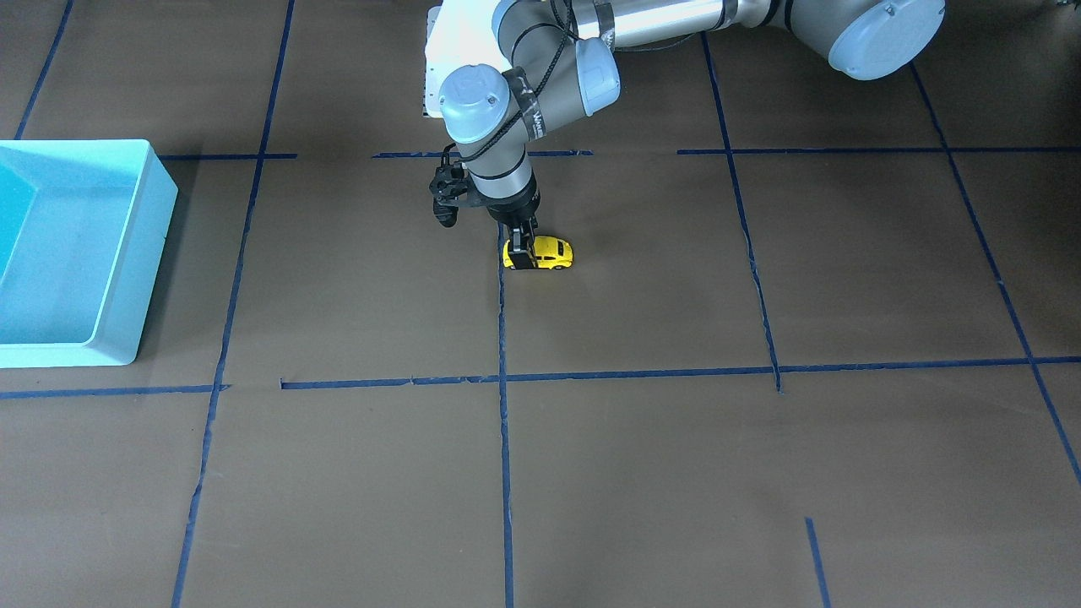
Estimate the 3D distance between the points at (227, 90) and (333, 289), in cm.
44.7
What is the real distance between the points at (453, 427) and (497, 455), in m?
0.074
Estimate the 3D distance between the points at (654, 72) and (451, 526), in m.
0.858
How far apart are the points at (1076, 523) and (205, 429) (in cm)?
117.9
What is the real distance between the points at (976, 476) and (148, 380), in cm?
115.7
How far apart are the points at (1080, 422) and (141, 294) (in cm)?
136.2
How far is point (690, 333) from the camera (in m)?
0.875
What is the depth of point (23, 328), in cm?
82.6
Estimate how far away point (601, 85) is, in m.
0.630
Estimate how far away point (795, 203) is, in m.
0.978
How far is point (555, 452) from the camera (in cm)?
79.2
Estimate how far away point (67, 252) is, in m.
0.877
